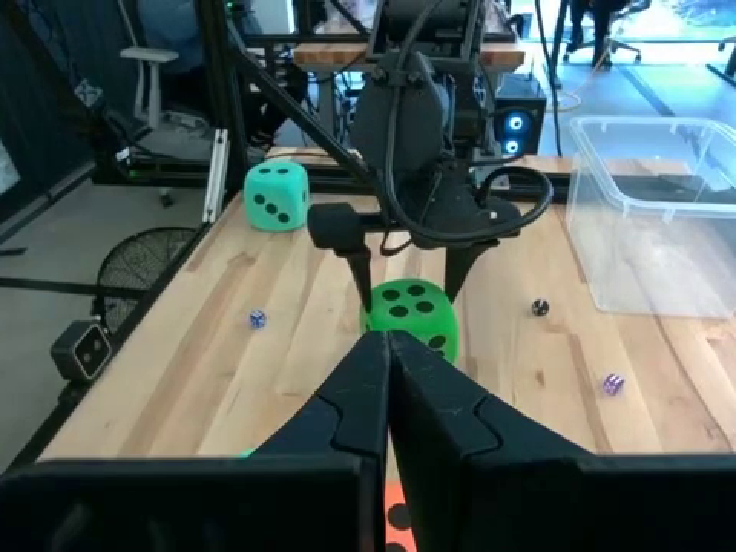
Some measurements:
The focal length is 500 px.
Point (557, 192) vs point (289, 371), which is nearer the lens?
Point (289, 371)
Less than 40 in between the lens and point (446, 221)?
Yes
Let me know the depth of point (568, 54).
152.5 in
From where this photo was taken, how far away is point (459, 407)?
2.8 in
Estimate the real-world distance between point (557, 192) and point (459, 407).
31.0 in
